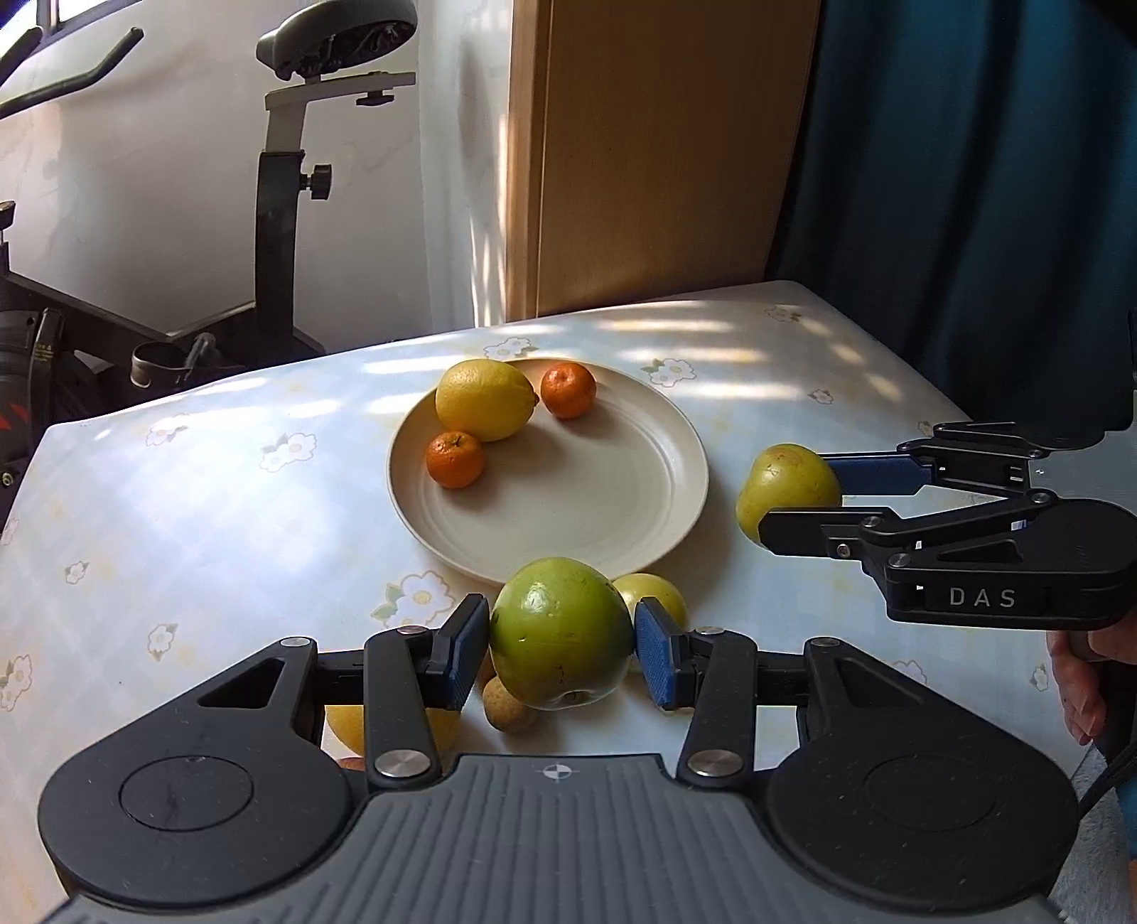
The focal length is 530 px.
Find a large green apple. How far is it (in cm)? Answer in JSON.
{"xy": [562, 637], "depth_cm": 13.5}
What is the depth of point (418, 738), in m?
0.07
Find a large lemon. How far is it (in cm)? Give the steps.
Pixel: (483, 399)
Edge pixels: (439, 383), (531, 414)
Size in pixels = √((531 - 439)² + (414 - 383)²) = 97 px
Actual size ≈ 6.2 cm
Distance = focal length × actual size / size in pixels = 530 × 6.2 / 97 = 33.9 cm
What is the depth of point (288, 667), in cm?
8.1
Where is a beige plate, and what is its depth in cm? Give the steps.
Pixel: (605, 489)
Edge pixels: (395, 507), (704, 451)
Size in pixels = √((704 - 395)² + (507 - 451)²) = 314 px
Actual size ≈ 19.2 cm
Distance = focal length × actual size / size in pixels = 530 × 19.2 / 314 = 32.4 cm
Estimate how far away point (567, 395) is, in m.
0.36
